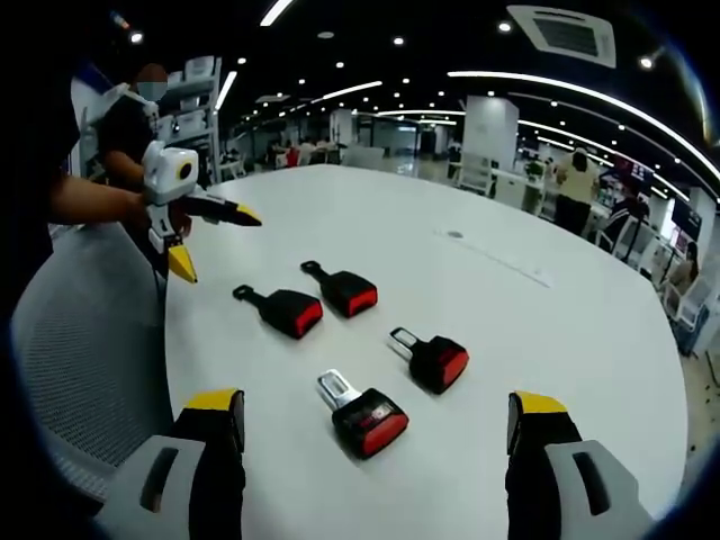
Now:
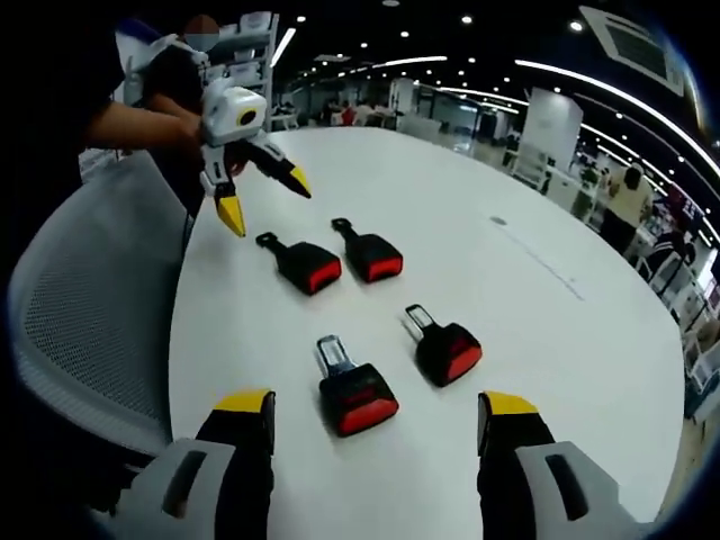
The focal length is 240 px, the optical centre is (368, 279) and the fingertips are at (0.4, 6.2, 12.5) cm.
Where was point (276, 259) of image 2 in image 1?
[257, 310]
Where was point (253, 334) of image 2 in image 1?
[254, 384]
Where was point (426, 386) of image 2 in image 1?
[426, 396]
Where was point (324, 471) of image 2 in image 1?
[354, 492]
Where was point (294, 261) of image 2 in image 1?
[275, 309]
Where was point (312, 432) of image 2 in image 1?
[336, 461]
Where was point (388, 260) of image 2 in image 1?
[364, 293]
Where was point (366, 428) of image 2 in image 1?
[384, 445]
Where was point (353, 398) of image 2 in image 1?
[366, 422]
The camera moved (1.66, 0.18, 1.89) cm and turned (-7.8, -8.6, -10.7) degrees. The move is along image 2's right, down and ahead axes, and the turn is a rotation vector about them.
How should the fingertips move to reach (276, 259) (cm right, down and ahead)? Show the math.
In image 1: (257, 310)
Lens distortion: too large to triangulate
Depth ≈ 28.4 cm
Right of the camera ≈ -11.5 cm
Down from the camera ≈ -2.5 cm
From the fingertips = (right, down, depth) − fingertips = (-11.5, -2.5, 28.4) − (0.4, 6.2, 12.5) = (-11.9, -8.7, 15.9) cm
Between the fingers? no
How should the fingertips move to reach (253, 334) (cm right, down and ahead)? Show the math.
In image 1: (254, 384)
Lens distortion: too large to triangulate
Depth ≈ 21.7 cm
Right of the camera ≈ -11.5 cm
Down from the camera ≈ 5.5 cm
From the fingertips = (right, down, depth) − fingertips = (-11.5, 5.5, 21.7) − (0.4, 6.2, 12.5) = (-11.9, -0.7, 9.2) cm
Between the fingers? no
